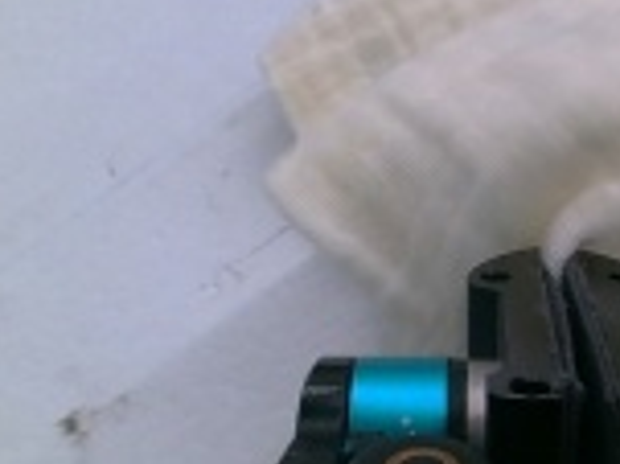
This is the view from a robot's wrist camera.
Q1. What distance separates the spot at pixel (55, 47) from the camera, in metres? Roughly is fine.
A1. 0.23m

Q2. closer one? the spot at pixel (593, 420) / the spot at pixel (18, 108)
A2. the spot at pixel (593, 420)

Q3. The spot at pixel (490, 51) — depth, in metres? Roughly is fine.
A3. 0.15m

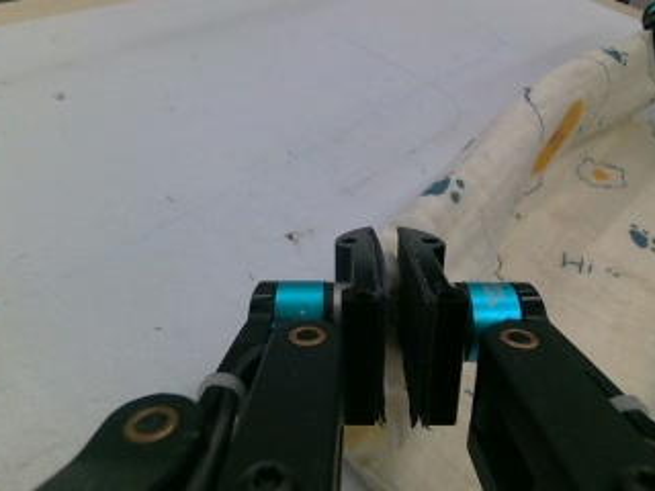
Q4. What distance separates the cloth at (584, 205) from the camera, in metres? Roughly is fine.
A4. 0.24m

Q5. closer one? the spot at pixel (457, 459) / the spot at pixel (238, 271)
A5. the spot at pixel (457, 459)

Q6. The spot at pixel (152, 412) — depth, in metres? Roughly is fine.
A6. 0.06m

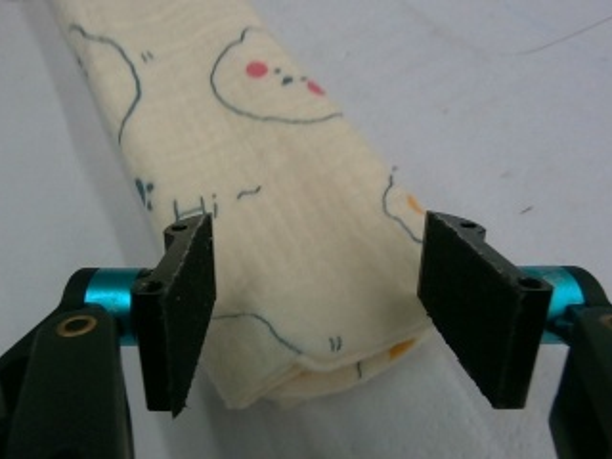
Q7. What distance separates the cloth at (282, 192) from the camera, in metres? Roughly is fine.
A7. 0.11m

Q8. closer one? the spot at pixel (327, 132) / the spot at pixel (161, 299)
A8. the spot at pixel (161, 299)

Q9. The spot at pixel (301, 121) — depth, in metres? Roughly is fine.
A9. 0.13m

